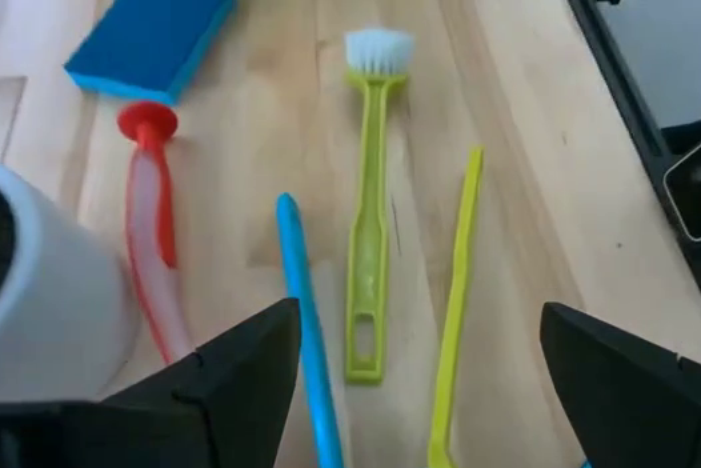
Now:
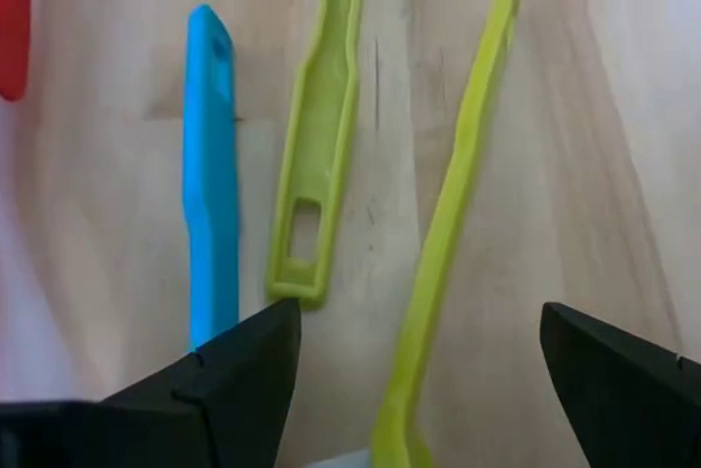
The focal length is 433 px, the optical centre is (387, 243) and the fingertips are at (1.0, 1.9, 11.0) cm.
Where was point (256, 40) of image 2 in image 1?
[313, 206]
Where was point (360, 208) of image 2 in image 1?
[396, 314]
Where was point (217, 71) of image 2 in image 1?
[295, 236]
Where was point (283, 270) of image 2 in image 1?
[355, 361]
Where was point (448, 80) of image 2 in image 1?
[442, 220]
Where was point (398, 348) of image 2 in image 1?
[434, 402]
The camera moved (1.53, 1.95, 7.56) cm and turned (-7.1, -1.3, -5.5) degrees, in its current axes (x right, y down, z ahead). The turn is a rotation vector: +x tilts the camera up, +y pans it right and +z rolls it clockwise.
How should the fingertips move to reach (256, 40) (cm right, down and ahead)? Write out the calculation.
Same point in image 1: (313, 206)
Lens distortion: small
With the camera's turn undone = (313, 206) rotated by (7.1, 1.3, 5.5) degrees = (328, 145)
Disparity in y = 145 − 40 = 105 px
Pixels from centre = 145 − 243 = -98 px
Depth = (focal length × move down − pixels from centre × move ahead) / disparity = (433 × 1.95 − (-98) × 7.56) / 105 = (844.35 − (-740.88)) / 105 = 1585.23 / 105 = 15.1 cm
Right of the camera = (x − centre x) × depth / focal length = (256 − 387) × 15.1 / 433 = -4.6 cm
Down from the camera = (y − centre y) × depth / focal length = (40 − 243) × 15.1 / 433 = -7.1 cm
Offset = (right, down, depth) − fingertips = (-4.6, -7.1, 15.1) − (1.0, 1.9, 11.0) = (-5.6, -9.0, 4.1) cm
Would the fingertips close on that exact spot? no
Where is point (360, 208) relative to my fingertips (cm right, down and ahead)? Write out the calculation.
Same point in image 1: (396, 314)
Lens distortion: small
With the camera's turn undone = (396, 314) rotated by (7.1, 1.3, 5.5) degrees = (401, 261)
Disparity in y = 261 − 208 = 53 px
Pixels from centre = 261 − 243 = 18 px
Depth = (focal length × move down − pixels from centre × move ahead) / disparity = (433 × 1.95 − 18 × 7.56) / 53 = (844.35 − 136.08) / 53 = 708.27 / 53 = 13.4 cm
Right of the camera = (x − centre x) × depth / focal length = (360 − 387) × 13.4 / 433 = -0.8 cm
Down from the camera = (y − centre y) × depth / focal length = (208 − 243) × 13.4 / 433 = -1.1 cm
Offset = (right, down, depth) − fingertips = (-0.8, -1.1, 13.4) − (1.0, 1.9, 11.0) = (-1.8, -3.0, 2.4) cm
Would the fingertips close on that exact spot? no
